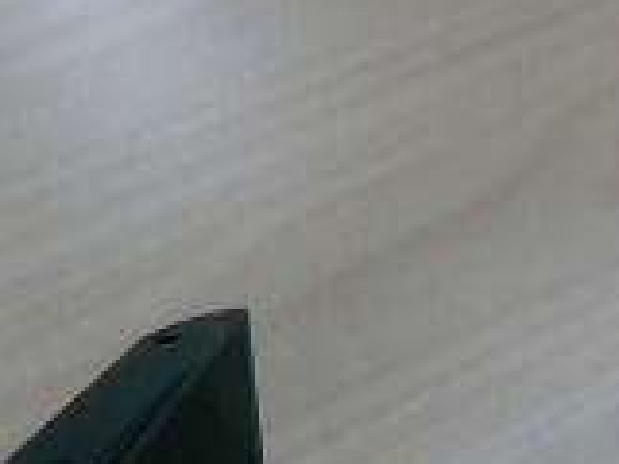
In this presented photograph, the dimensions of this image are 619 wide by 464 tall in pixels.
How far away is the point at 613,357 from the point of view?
0.141 m

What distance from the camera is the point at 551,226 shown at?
160mm

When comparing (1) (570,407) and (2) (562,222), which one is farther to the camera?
(2) (562,222)

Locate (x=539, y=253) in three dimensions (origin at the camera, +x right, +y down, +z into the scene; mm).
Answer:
(44, 4, 156)

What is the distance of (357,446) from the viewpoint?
0.139 metres

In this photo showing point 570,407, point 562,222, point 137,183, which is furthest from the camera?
point 137,183

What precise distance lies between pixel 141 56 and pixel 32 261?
5.6 centimetres

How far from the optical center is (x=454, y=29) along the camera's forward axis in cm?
19.6

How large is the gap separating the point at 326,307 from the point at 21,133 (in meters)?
0.078

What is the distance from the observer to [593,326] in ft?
0.476

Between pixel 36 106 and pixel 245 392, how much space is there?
11.8 cm

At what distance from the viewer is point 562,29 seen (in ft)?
0.630

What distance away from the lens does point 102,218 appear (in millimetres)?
176

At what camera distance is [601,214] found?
0.159 m

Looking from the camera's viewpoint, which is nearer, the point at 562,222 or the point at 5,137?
the point at 562,222

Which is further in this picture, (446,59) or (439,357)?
(446,59)

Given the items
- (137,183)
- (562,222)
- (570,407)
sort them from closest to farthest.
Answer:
(570,407), (562,222), (137,183)

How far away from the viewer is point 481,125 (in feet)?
0.582

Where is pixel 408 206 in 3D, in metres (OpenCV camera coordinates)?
(0.020, -0.005, 0.167)

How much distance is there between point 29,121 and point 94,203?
28mm

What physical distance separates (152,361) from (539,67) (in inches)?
5.00

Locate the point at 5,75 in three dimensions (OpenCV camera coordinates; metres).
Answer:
(-0.063, -0.033, 0.204)

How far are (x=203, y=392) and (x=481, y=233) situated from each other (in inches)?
3.41
